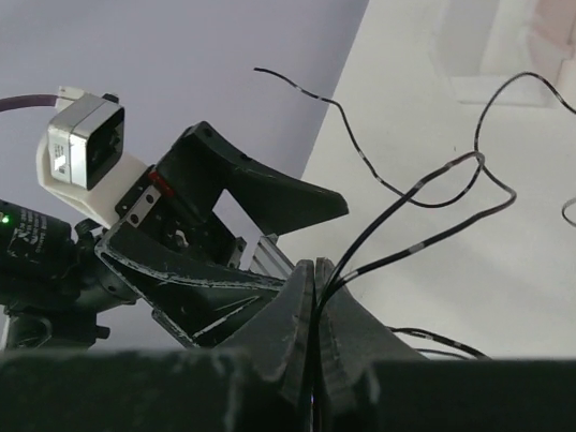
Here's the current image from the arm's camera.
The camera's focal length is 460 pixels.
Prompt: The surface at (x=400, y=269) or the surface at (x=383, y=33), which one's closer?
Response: The surface at (x=400, y=269), I think.

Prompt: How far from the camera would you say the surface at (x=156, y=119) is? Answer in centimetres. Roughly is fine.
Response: The depth is 74 centimetres.

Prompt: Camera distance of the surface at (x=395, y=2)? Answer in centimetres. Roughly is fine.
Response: Somewhere near 67 centimetres.

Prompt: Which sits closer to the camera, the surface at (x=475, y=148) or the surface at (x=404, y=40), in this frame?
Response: Should be the surface at (x=475, y=148).

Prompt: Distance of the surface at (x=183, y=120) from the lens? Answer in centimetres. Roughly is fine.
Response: Roughly 75 centimetres from the viewpoint.

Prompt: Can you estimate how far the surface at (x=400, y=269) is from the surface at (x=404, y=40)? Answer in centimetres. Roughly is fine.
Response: 32 centimetres

